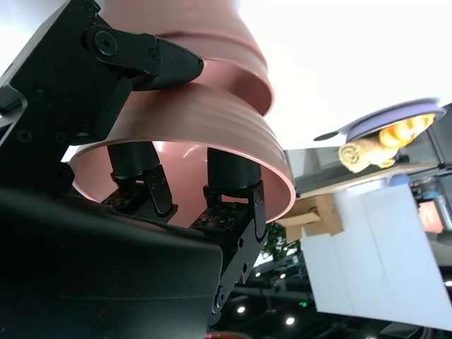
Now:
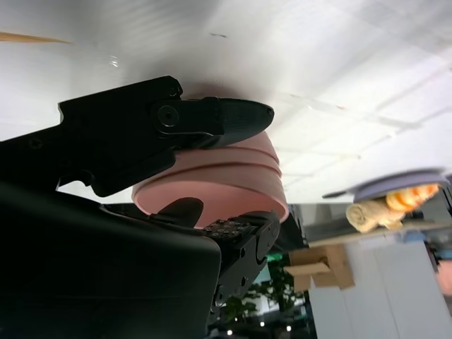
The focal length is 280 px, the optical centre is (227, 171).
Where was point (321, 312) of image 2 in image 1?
[313, 258]
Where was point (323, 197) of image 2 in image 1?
[314, 140]
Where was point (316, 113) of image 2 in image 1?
[309, 20]
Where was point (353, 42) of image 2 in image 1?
out of view
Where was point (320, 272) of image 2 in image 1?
[310, 221]
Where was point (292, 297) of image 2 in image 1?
[285, 248]
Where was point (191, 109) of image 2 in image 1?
on the gripper
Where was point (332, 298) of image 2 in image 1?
[323, 244]
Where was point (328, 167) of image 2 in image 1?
[320, 101]
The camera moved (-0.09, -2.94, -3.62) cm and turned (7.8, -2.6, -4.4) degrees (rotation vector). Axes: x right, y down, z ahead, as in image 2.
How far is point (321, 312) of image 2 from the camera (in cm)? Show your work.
Same point in image 1: (313, 258)
Lens distortion: small
With the camera's turn undone = (313, 258) rotated by (-7.8, 2.6, 4.4) degrees = (323, 311)
Shift in x = 323 - 321 = 2 px, too small to triangulate
Depth by eye: about 212.0 cm
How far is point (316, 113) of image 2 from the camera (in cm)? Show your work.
Same point in image 1: (309, 20)
Lens distortion: small
With the camera's turn undone = (309, 20) rotated by (-7.8, 2.6, 4.4) degrees = (327, 71)
Shift in y = 71 - 113 = -42 px
Pixels from centre = 71 - 171 = -100 px
Depth = (focal length * move down - pixels from centre * move ahead) / shift = (280 * (-2.94) - (-100) * (-3.62)) / (-42) = (-823.2 - 362) / (-42) = -1185.2 / (-42) = 28.2 cm
